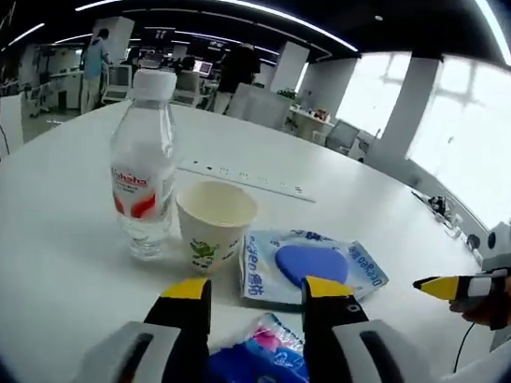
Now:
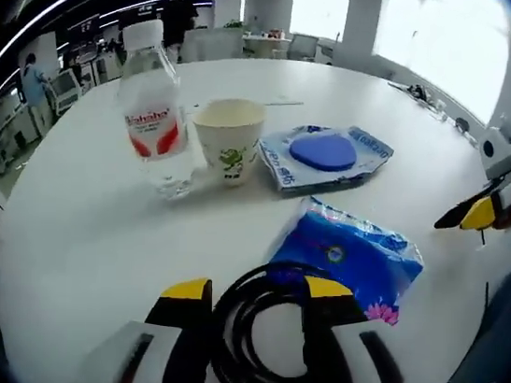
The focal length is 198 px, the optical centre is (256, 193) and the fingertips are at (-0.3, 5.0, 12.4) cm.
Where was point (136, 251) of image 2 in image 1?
[87, 287]
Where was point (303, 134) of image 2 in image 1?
[299, 239]
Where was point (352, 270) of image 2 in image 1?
out of view
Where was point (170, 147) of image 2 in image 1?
[144, 214]
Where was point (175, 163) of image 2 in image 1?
[147, 229]
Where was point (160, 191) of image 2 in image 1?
[132, 244]
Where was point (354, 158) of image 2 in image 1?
[343, 280]
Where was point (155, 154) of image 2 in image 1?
[128, 215]
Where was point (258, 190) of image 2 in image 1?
[222, 287]
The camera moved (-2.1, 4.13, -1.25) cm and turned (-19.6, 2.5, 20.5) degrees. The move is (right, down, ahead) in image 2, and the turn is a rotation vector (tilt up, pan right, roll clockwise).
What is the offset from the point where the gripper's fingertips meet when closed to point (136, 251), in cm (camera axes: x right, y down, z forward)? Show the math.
In image 1: (87, 287)
Lens distortion: too large to triangulate
Estimated depth ≈ 15.8 cm
Right of the camera ≈ -11.5 cm
Down from the camera ≈ 5.6 cm
Offset = (right, down, depth) - fingertips = (-11.5, 5.6, 15.8) - (-0.3, 5.0, 12.4) = (-11.2, 0.6, 3.4) cm
Between the fingers? no
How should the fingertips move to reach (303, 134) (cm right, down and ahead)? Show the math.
In image 1: (299, 239)
Lens distortion: too large to triangulate
Estimated depth ≈ 29.5 cm
Right of the camera ≈ 7.3 cm
Down from the camera ≈ -9.3 cm
Offset = (right, down, depth) - fingertips = (7.3, -9.3, 29.5) - (-0.3, 5.0, 12.4) = (7.6, -14.3, 17.1) cm
Between the fingers? no
